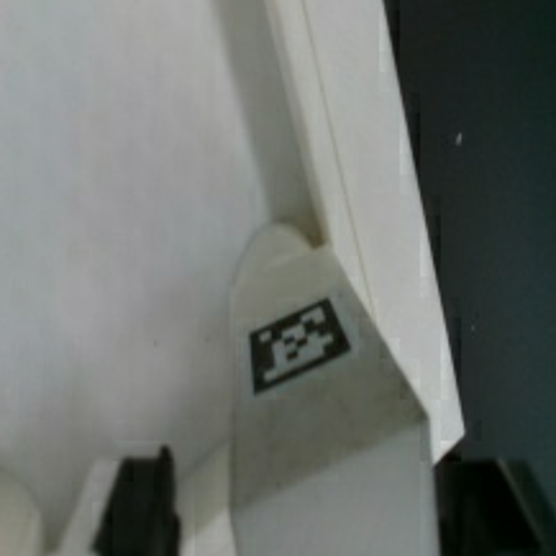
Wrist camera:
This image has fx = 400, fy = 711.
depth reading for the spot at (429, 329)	13 centimetres
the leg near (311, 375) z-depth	8 centimetres
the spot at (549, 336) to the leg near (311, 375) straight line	14 centimetres
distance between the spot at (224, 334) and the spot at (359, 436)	9 centimetres
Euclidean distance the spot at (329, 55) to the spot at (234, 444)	7 centimetres
